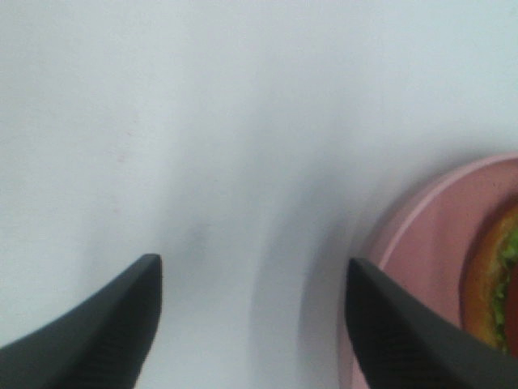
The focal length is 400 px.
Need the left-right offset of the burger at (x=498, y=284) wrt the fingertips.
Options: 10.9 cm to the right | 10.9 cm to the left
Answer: 10.9 cm to the right
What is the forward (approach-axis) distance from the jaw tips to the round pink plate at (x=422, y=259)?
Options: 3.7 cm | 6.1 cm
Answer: 6.1 cm
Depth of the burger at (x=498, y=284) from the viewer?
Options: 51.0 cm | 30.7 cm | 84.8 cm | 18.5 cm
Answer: 18.5 cm
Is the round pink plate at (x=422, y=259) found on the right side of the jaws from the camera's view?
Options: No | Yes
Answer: Yes
